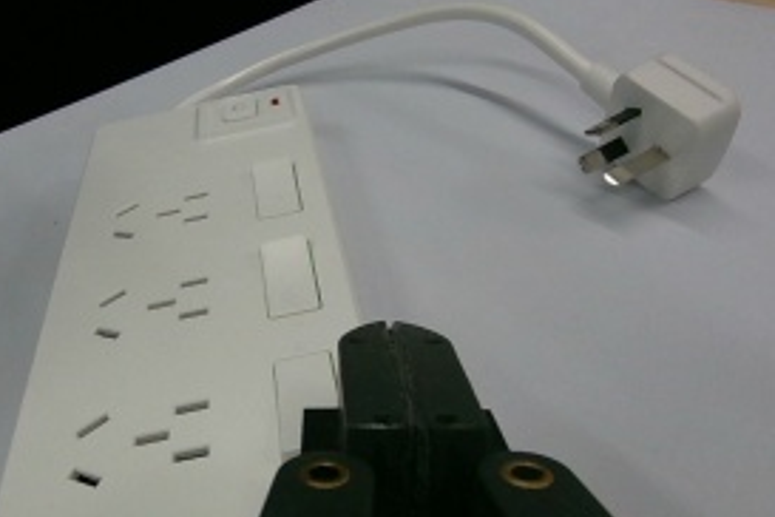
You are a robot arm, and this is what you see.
With the white power strip as the reference, the plug lies to the right in the picture.
Toward the plug, the white power strip must move in the image in this vertical direction: up.
